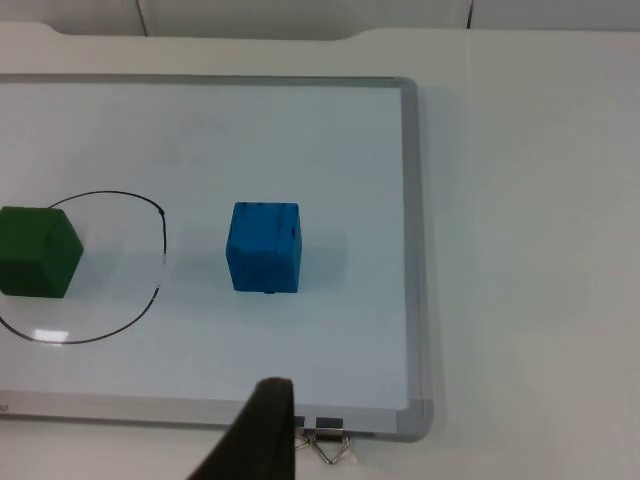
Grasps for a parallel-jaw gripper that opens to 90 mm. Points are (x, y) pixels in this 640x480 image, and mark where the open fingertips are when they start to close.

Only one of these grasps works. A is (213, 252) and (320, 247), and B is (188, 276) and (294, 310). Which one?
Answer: A

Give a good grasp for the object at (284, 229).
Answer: [[220, 251], [313, 253]]

